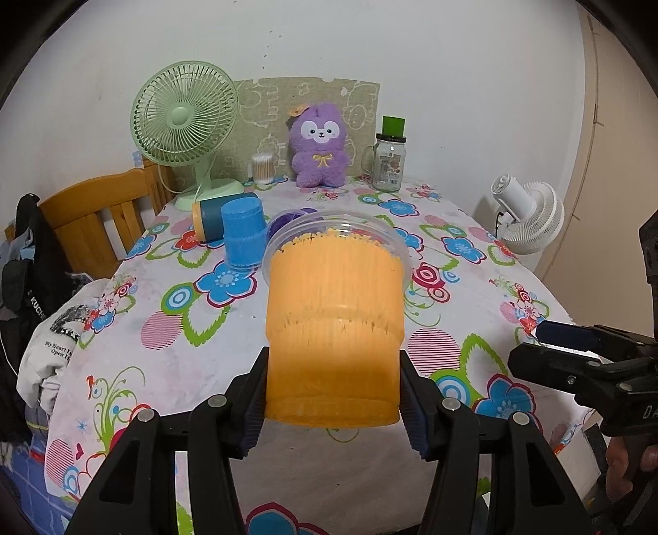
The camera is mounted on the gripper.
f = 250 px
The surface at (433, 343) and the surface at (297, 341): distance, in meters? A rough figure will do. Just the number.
0.20

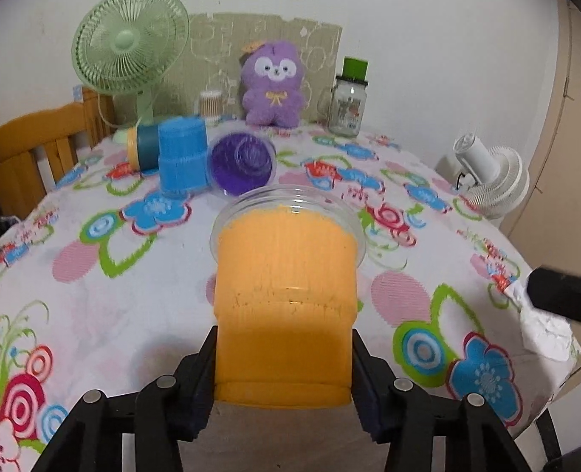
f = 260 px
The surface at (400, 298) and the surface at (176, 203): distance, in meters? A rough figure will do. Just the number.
0.24

